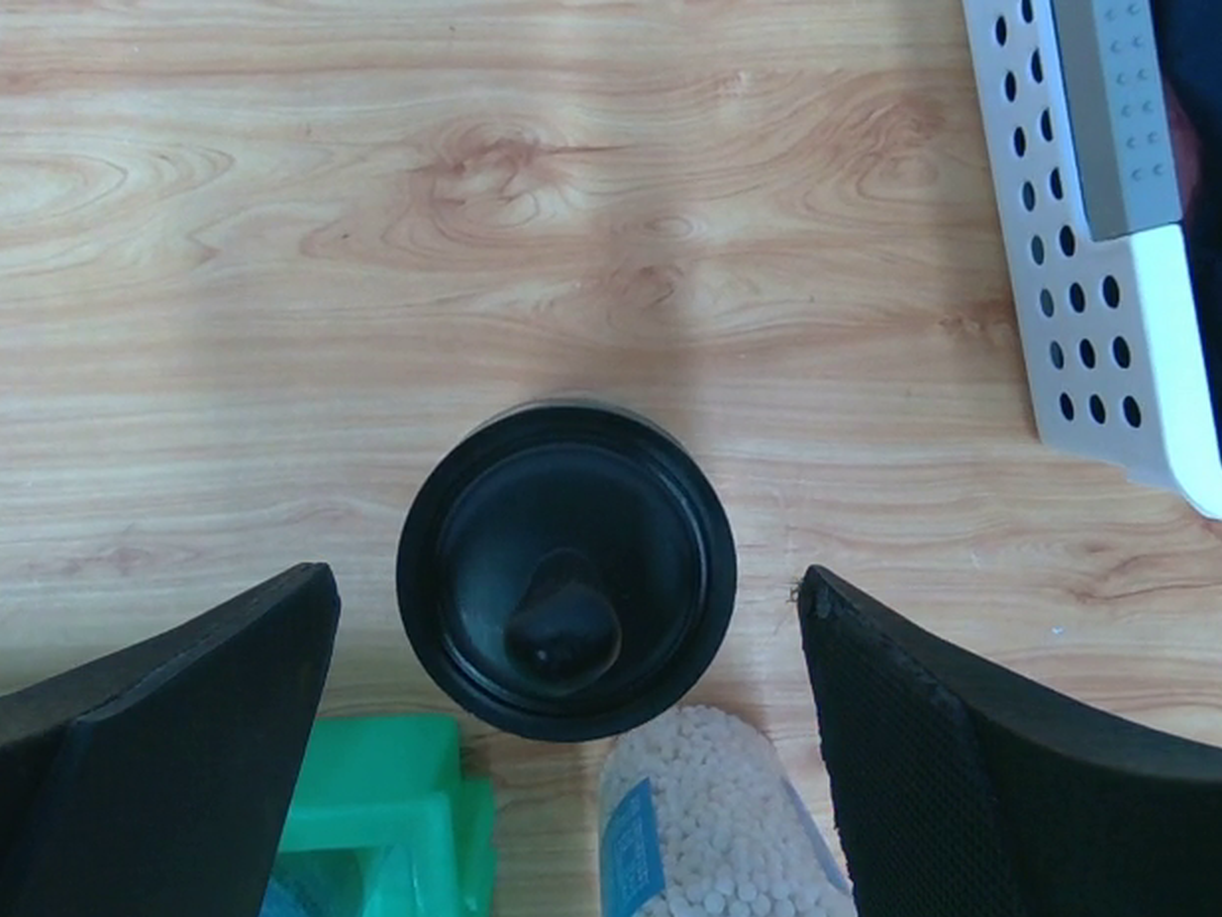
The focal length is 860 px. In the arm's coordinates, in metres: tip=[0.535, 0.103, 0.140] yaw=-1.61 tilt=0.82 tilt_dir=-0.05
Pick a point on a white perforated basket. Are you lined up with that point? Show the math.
White perforated basket: at (1125, 260)
Spot straight below the gripper: (558, 582)
Offset right in the image ≈ 0.118 m
Offset up in the image ≈ 0.062 m
Image right, in the arm's axes = (cos(yaw), sin(yaw)) = (cos(-1.61), sin(-1.61)) = (-0.039, -0.999)
Image up, in the arm's axes = (-sin(yaw), cos(yaw)) = (0.999, -0.039)
Move = offset right × image right + offset up × image up = 0.118 × (-0.039, -0.999) + 0.062 × (0.999, -0.039) = (0.057, -0.120) m
Target = tip + move = (0.535, 0.103) + (0.057, -0.120) = (0.592, -0.017) m
Distance to move = √(0.057² + (-0.120)²) = 0.133 m
Lined up (within 0.02 m)? 0.133 ≥ 0.02, so no
